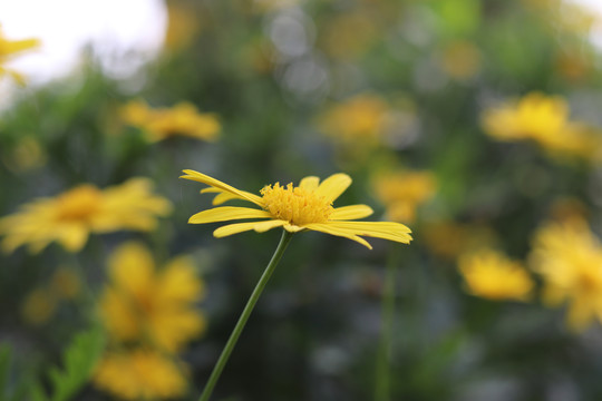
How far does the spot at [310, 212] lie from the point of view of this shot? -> approximately 178 millimetres
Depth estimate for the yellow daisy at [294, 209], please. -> approximately 178 millimetres
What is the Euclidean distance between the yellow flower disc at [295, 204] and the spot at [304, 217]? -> approximately 4 millimetres
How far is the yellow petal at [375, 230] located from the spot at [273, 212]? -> approximately 25 millimetres
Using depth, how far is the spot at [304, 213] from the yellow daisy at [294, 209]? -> approximately 2 millimetres
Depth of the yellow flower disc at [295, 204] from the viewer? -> approximately 179 millimetres
